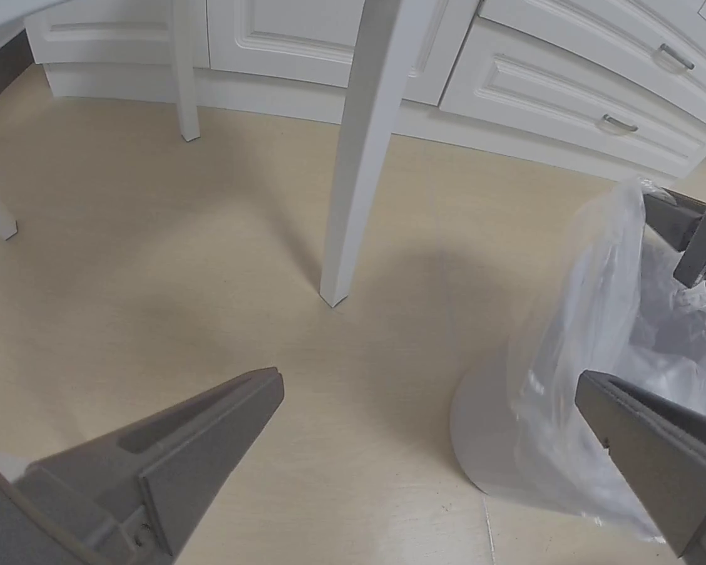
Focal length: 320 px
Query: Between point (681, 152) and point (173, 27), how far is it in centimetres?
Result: It's about 109.4 cm.
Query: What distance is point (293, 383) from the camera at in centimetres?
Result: About 35.7 cm from the camera.
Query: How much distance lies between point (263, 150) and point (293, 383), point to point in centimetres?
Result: I'd say 36.7 cm.
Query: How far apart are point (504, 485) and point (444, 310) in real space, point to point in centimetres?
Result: Somewhere around 22.4 cm.
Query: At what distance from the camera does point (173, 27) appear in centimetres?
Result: Estimated at 32.4 cm.
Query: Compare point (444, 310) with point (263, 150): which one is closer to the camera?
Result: Point (444, 310).
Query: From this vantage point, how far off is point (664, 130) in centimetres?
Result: It's roughly 46.1 cm from the lens.
